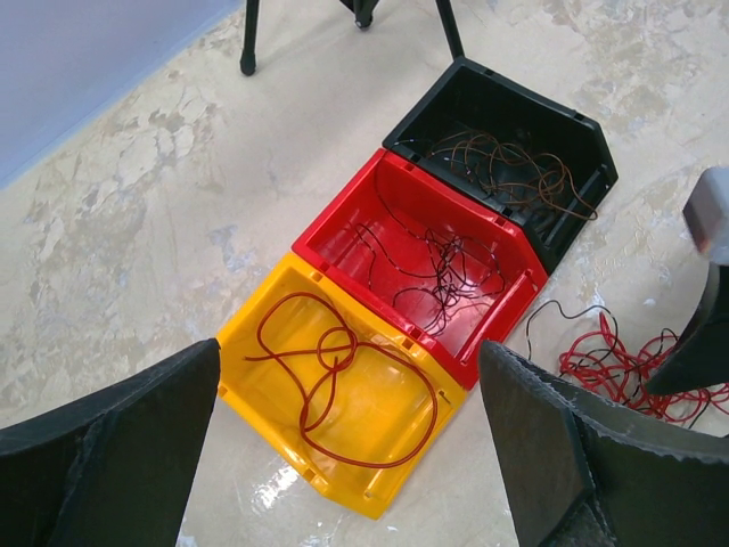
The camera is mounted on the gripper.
**To center the gripper on the black bin at pixel (538,137), go left or right? Tell me briefly.**
That's right.

**The red tray at pixel (395,210) right of the gripper? Reply YES or NO.**
YES

**Give the along-axis distance from the fingertip plane to the yellow bin at pixel (378,418). Tell me briefly.**
8.2cm ahead.

